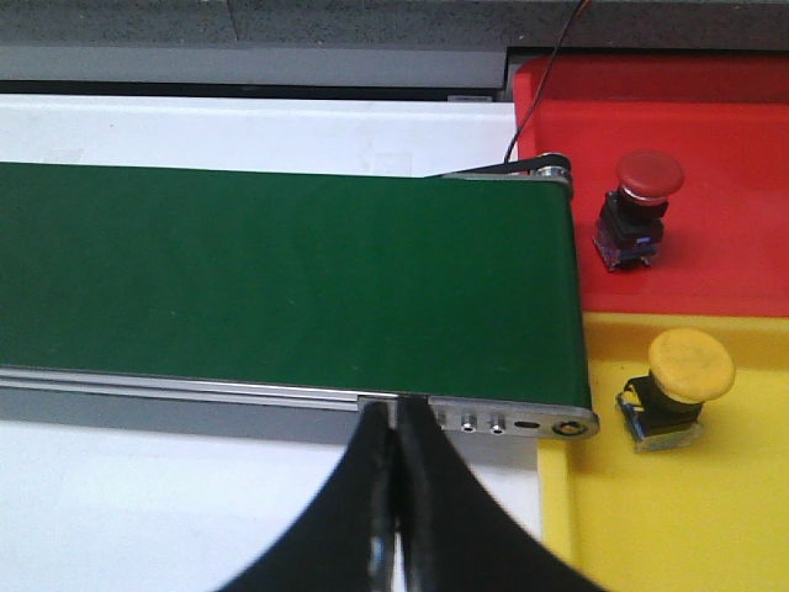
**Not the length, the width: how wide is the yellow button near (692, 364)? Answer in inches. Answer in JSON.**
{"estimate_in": 1.4}

